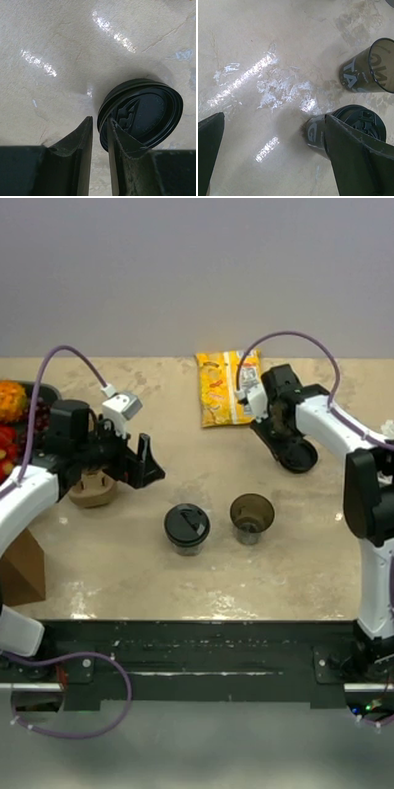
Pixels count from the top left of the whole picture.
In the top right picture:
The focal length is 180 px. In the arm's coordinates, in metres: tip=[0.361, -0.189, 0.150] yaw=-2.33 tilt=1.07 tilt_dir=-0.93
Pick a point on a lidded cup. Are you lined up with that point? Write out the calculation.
Lidded cup: pixel (316, 132)
Going straight down, the gripper lands at: (250, 121)
Gap right in the picture ~ 0.085 m
Gap up in the picture ~ -0.017 m
Picture right, in the arm's axes = (cos(yaw), sin(yaw)) = (cos(-2.33), sin(-2.33)) = (-0.688, -0.725)
Picture up, in the arm's axes = (-sin(yaw), cos(yaw)) = (0.725, -0.688)
Move = gap right * picture right + gap up * picture up = 0.085 * (-0.688, -0.725) + (-0.017) * (0.725, -0.688) = (-0.071, -0.050) m
New position = tip + move = (0.361, -0.189) + (-0.071, -0.050) = (0.290, -0.239) m
Distance to move = sqrt((-0.071)**2 + (-0.050)**2) = 0.087 m
Lined up (within 0.02 m)? 0.087 >= 0.02, so no
